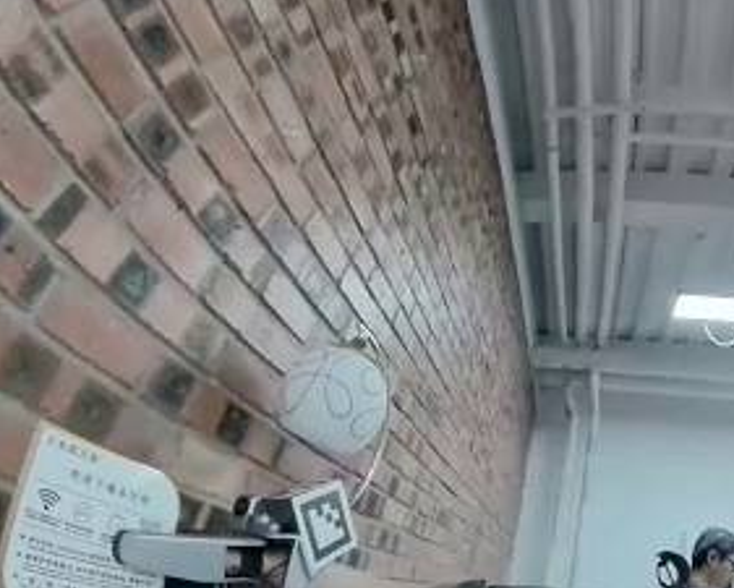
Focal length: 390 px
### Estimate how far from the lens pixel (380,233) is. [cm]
~77.3 centimeters

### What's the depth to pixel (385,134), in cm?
~78.2 centimeters

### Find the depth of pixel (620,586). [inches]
~69.1 inches

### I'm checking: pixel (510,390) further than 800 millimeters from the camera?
Yes

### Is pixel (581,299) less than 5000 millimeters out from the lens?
Yes

